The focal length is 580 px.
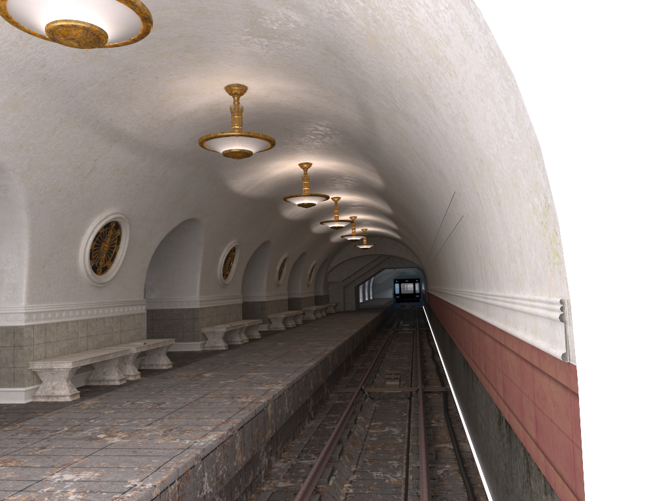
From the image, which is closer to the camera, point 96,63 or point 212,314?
point 96,63

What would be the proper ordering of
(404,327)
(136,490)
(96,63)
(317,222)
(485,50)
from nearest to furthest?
(485,50) → (136,490) → (96,63) → (317,222) → (404,327)

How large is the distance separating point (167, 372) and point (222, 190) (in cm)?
403

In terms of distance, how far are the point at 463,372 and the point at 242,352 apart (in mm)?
5008

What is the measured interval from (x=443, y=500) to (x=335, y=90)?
189 inches

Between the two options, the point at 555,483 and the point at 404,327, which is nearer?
the point at 555,483

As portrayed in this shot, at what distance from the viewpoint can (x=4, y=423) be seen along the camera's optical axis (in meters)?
6.13

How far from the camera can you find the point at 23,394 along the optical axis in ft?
24.0

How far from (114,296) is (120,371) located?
1461 mm

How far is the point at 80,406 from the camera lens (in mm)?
6973

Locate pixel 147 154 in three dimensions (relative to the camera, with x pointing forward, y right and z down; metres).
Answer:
(8.70, -2.80, -1.44)

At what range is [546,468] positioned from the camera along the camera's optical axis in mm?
2967

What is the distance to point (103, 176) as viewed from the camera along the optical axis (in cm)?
819

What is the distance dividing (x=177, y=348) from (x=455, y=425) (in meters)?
6.77

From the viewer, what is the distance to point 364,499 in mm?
6709

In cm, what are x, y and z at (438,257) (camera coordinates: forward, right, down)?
(1259, 229, 15)

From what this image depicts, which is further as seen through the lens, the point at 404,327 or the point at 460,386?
the point at 404,327

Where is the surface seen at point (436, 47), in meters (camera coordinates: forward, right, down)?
(3.43, 0.61, -1.20)

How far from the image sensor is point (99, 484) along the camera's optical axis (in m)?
4.04

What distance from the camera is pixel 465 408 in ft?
31.3

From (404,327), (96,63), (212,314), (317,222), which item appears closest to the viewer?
(96,63)

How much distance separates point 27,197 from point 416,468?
5.81m

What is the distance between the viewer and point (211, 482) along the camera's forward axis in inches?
197
